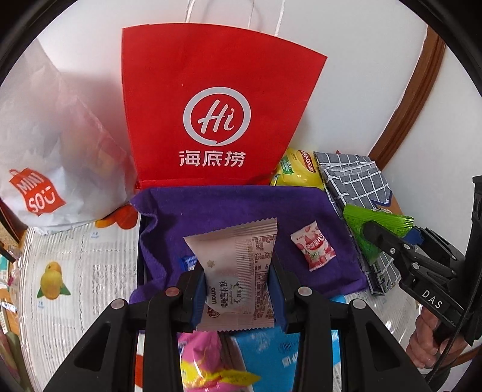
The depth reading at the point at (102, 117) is 22 centimetres.
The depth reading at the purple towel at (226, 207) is 31 centimetres.
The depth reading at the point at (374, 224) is 13 centimetres.
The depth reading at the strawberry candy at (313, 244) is 28 centimetres.
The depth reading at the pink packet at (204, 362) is 12 centimetres.
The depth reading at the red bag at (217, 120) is 21 centimetres.
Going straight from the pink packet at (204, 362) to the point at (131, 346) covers 10 centimetres.
